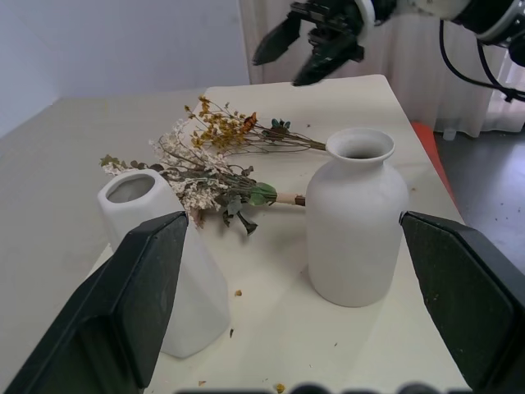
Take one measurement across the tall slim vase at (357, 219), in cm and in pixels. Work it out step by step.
Actual size ≈ 13.5 cm
Edge pixels: (357, 129), (357, 306)
Apparent size = 306 − 129 = 177 px
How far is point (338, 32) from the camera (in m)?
0.308
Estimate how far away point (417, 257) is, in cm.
9.4
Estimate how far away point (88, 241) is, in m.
0.353
